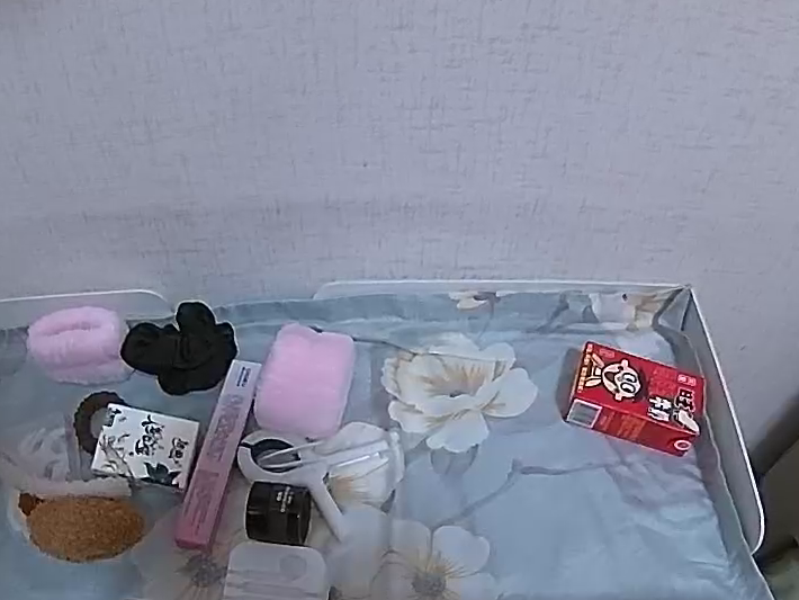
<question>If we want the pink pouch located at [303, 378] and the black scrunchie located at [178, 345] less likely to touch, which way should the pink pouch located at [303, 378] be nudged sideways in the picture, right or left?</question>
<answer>right</answer>
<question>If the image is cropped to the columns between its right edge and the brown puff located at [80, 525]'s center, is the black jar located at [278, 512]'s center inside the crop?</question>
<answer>yes</answer>
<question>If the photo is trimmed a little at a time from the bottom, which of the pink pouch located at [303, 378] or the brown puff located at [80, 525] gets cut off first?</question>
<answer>the brown puff</answer>
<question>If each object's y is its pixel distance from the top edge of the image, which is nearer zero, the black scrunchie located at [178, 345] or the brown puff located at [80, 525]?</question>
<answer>the black scrunchie</answer>
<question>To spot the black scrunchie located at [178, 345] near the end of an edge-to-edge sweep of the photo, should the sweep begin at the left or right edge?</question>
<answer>right</answer>
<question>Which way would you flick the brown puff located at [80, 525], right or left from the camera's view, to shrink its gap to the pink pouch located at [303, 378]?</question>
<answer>right</answer>
